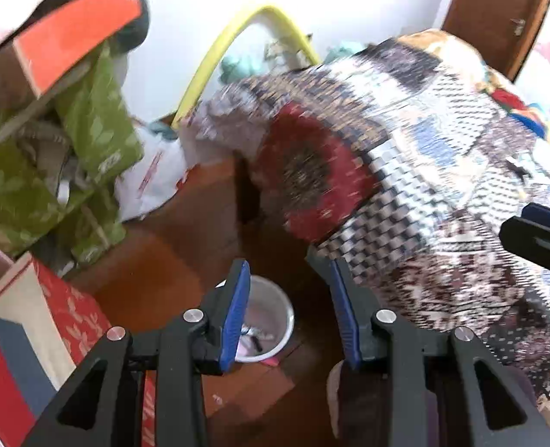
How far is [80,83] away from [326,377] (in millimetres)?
851

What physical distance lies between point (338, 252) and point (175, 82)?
92.0cm

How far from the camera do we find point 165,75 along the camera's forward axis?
33.06 inches

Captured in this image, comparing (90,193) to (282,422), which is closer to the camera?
(90,193)

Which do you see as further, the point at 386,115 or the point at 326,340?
the point at 326,340

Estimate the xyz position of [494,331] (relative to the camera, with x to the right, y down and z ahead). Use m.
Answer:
(0.355, 0.192, 0.298)

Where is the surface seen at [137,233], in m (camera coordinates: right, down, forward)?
(-0.456, 0.042, 0.793)

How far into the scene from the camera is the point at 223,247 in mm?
806

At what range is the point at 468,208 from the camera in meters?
0.350

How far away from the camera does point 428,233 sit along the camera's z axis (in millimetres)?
332

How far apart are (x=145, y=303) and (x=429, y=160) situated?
2.578 ft

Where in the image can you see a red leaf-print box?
(70, 314)

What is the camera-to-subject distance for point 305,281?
30.33 inches

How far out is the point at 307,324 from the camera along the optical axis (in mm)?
701

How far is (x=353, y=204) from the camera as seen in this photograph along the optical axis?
0.378 meters

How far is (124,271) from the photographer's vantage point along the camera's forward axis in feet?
2.358

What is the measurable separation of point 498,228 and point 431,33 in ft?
2.515

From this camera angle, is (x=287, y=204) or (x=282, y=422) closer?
(x=287, y=204)
